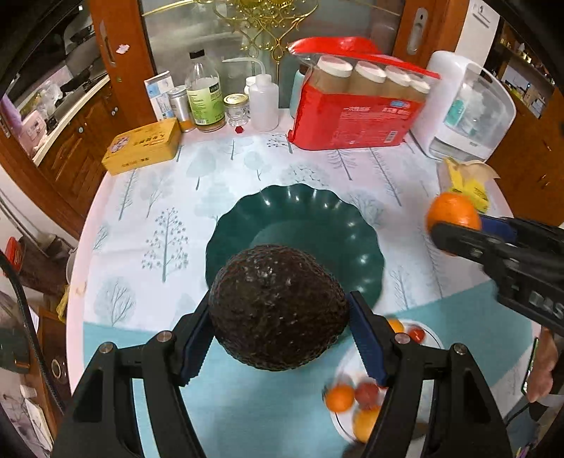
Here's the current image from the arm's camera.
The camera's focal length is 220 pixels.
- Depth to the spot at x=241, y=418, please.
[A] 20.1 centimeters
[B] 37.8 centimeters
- A
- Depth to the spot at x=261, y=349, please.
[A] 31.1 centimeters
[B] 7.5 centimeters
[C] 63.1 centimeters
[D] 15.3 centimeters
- B
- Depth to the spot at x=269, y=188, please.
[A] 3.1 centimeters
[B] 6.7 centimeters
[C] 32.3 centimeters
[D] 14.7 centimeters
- C
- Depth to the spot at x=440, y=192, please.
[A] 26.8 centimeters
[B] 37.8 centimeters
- B
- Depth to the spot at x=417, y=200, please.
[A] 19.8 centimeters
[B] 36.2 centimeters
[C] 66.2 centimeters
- B
